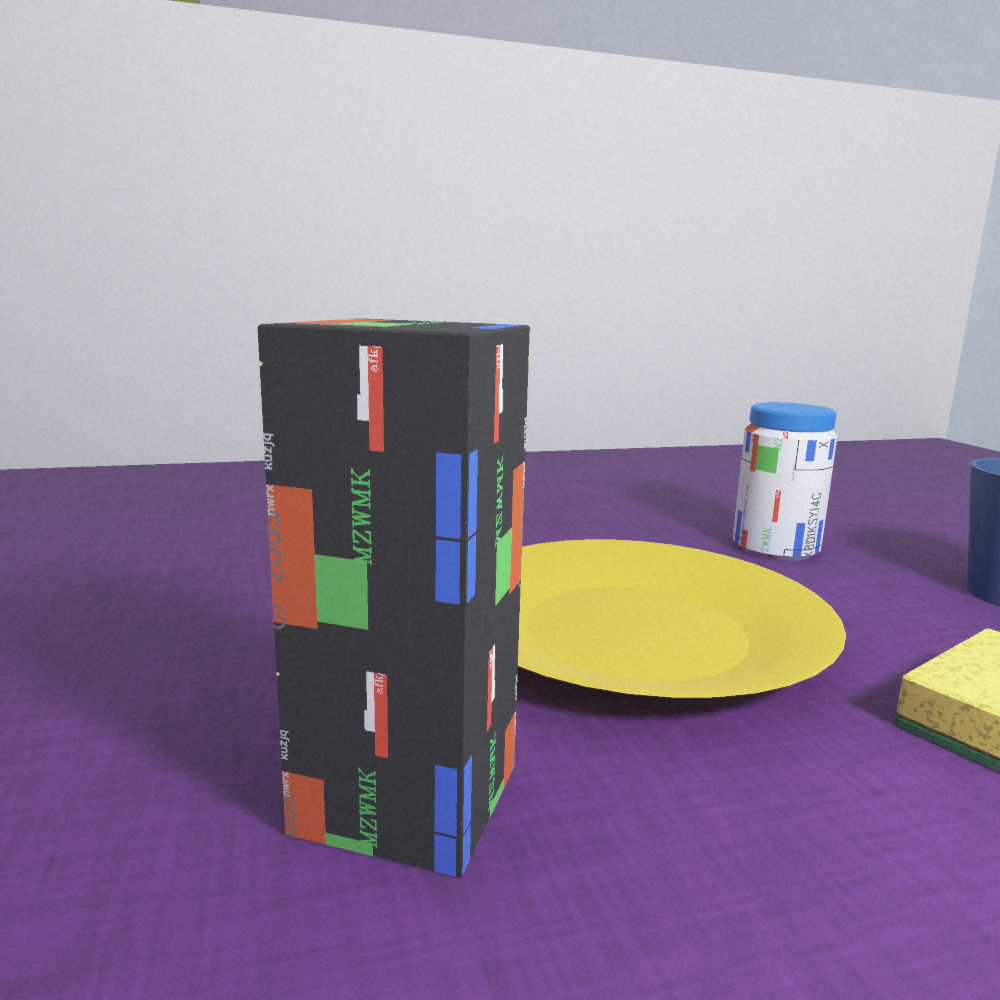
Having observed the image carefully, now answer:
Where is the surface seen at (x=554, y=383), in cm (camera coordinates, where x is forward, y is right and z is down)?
(101.0, 7.2, -15.3)

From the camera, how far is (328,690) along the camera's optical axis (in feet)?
0.902

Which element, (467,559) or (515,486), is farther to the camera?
(515,486)

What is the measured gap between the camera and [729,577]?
0.541 m

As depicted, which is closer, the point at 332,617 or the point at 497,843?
the point at 332,617

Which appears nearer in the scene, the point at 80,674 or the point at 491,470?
the point at 491,470

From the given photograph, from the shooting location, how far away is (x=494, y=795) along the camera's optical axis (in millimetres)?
315

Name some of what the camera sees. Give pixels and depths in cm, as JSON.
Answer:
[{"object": "jar", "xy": [785, 480], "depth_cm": 60.4}]

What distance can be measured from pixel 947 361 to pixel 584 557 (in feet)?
2.969

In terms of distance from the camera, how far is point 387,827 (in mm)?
283

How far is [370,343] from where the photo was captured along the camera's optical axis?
0.780 feet

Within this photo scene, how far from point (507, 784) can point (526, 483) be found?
0.541 m

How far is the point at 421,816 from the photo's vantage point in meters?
0.277

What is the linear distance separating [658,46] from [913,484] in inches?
109.57

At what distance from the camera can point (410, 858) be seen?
0.283m

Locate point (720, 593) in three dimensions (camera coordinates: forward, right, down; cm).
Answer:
(53.0, 15.2, 6.4)

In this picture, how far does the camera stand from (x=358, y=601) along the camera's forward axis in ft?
0.860

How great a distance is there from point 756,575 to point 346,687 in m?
0.350
